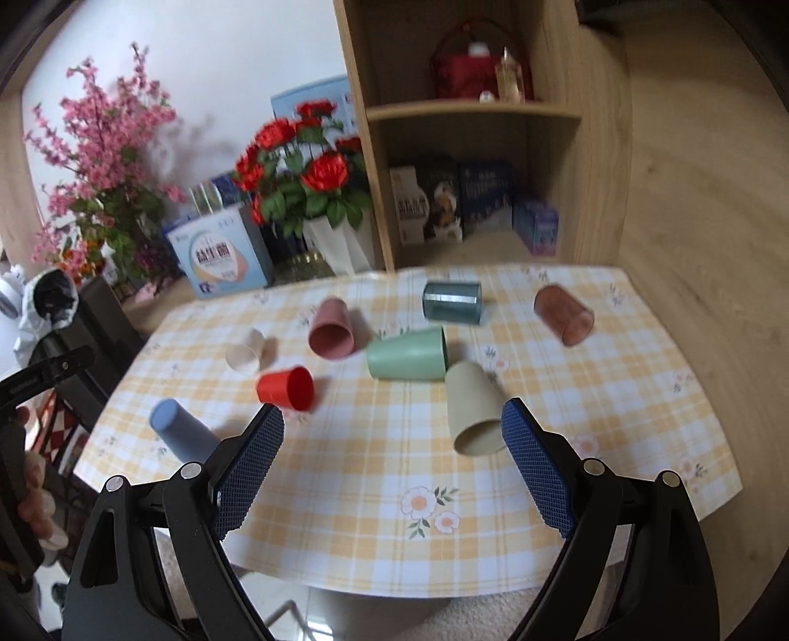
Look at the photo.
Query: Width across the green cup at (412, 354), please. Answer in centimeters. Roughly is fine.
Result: 6 cm
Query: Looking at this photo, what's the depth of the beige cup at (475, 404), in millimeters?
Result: 306 mm
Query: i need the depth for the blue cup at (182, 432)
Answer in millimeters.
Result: 302 mm
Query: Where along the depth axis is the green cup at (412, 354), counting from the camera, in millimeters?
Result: 390 mm
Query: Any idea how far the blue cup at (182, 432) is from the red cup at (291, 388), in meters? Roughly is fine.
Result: 0.16 m
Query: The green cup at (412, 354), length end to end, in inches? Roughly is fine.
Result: 4 in
